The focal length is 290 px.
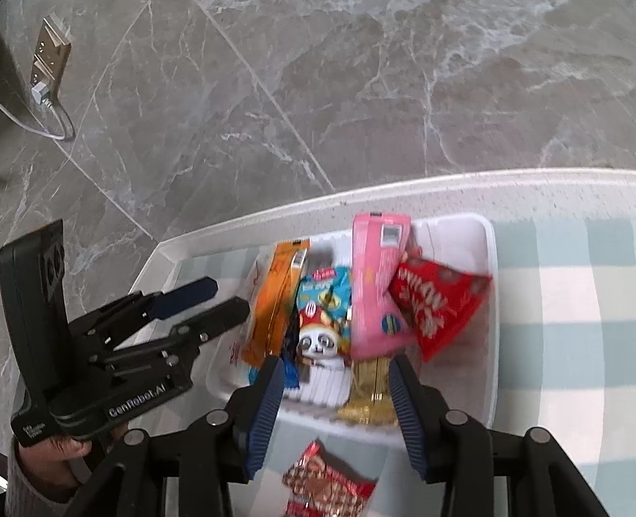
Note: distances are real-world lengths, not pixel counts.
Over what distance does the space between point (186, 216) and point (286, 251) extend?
0.27 m

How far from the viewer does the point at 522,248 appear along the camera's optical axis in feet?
0.70

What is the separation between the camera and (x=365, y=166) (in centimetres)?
27.0

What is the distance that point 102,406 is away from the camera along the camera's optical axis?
0.09 metres

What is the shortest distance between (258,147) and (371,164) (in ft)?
0.39

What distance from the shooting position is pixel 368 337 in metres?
0.20

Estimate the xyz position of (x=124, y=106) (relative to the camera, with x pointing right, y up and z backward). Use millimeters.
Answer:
(-253, 203, -276)

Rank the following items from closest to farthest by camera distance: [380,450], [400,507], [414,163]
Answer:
[400,507] < [380,450] < [414,163]

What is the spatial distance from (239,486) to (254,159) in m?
0.34

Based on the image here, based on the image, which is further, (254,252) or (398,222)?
(254,252)

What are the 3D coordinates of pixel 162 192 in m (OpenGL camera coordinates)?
(-0.255, 0.111, -0.417)

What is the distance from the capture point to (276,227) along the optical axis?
0.37 m

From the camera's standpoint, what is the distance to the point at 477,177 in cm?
22.5

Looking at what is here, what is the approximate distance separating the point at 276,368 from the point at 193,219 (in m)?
0.41

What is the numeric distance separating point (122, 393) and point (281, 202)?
11.34 inches

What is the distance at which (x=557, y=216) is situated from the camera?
19.9cm

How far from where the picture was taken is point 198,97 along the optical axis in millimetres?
251

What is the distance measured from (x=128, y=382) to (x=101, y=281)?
504 mm

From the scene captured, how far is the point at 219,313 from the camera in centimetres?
16.7

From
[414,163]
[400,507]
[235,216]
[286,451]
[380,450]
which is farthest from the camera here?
[235,216]

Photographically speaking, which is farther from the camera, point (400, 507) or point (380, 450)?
point (380, 450)

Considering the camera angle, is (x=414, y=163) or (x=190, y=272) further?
(x=190, y=272)

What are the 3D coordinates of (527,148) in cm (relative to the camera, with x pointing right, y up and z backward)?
(17.4, 9.7, -18.5)
